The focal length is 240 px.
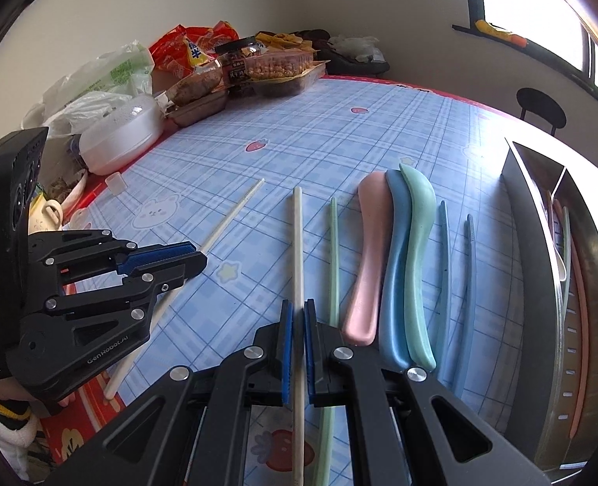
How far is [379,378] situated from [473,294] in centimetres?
9.4

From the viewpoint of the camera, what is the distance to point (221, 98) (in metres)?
0.384

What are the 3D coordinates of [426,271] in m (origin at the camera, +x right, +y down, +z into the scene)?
(0.079, 0.018, 0.134)

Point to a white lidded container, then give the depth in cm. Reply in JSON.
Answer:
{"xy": [123, 134], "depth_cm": 30.8}

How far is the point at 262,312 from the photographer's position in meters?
0.136

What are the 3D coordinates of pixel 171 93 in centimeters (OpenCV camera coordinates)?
(-23.9, -28.3, 34.1)

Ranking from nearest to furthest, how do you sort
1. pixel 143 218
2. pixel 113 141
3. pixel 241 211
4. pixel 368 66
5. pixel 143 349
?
pixel 143 349 < pixel 241 211 < pixel 143 218 < pixel 113 141 < pixel 368 66

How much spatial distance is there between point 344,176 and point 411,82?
1100 millimetres

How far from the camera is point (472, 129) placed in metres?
0.244

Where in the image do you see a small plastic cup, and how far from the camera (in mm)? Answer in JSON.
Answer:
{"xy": [116, 180], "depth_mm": 273}

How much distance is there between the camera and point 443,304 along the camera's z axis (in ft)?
0.381

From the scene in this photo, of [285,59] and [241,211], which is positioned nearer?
[241,211]

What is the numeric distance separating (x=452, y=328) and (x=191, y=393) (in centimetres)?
13.0

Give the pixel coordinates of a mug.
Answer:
(48, 214)

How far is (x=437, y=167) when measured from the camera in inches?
7.74

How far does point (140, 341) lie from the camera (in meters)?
0.096

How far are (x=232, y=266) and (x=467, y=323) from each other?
0.505 ft

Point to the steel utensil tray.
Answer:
[533, 259]

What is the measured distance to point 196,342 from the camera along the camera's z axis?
0.128 metres

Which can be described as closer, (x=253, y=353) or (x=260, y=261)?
(x=253, y=353)

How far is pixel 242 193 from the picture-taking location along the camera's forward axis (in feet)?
0.699

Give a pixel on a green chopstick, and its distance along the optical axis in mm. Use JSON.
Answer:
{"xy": [333, 251], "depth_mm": 152}
